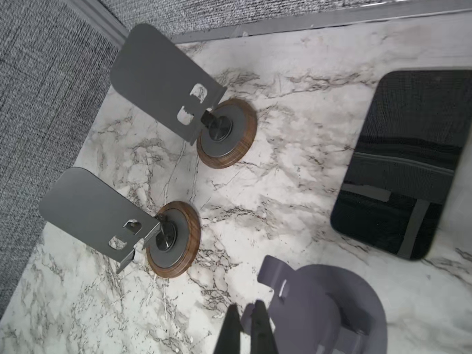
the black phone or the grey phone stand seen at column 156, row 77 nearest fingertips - the black phone
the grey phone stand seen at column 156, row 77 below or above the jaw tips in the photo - above
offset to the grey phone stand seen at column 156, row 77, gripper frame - left 7.6 cm; up 7.6 cm; forward 18.8 cm
